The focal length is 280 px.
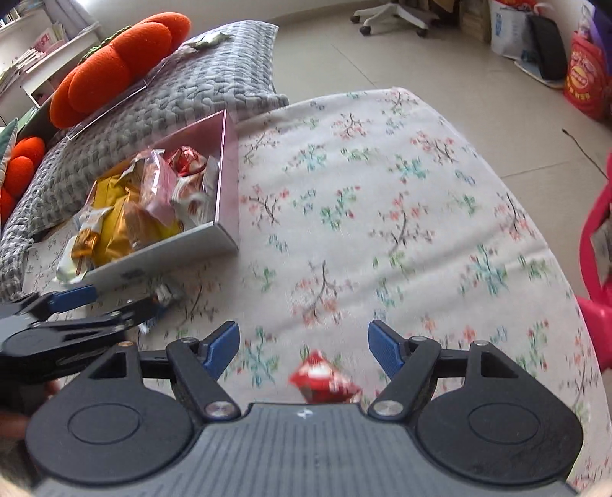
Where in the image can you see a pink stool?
[594, 330]

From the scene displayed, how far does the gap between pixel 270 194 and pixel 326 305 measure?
13.7cm

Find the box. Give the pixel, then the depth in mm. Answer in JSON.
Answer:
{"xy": [161, 260], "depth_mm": 257}

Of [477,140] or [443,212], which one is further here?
[477,140]

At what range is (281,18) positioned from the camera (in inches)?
60.25

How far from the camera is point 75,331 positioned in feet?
0.439

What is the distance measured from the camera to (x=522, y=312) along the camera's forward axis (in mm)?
175

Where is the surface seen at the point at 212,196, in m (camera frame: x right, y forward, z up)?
(-0.084, 0.252, 0.059)

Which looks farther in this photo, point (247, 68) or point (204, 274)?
point (247, 68)

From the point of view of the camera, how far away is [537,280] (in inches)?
7.15

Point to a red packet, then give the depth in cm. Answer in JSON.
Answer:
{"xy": [323, 384], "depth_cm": 16.2}

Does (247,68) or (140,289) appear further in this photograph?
(247,68)

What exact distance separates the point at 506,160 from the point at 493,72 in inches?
26.11

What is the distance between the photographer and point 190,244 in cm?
24.5

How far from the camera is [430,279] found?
0.690 ft

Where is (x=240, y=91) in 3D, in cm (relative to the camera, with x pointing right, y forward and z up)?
(-9.2, 35.8, 24.6)

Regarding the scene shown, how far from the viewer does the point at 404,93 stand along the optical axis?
337 mm

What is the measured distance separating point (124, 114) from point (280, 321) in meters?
0.461

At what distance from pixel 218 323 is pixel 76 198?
1.407 feet

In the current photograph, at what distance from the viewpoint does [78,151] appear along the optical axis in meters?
0.391
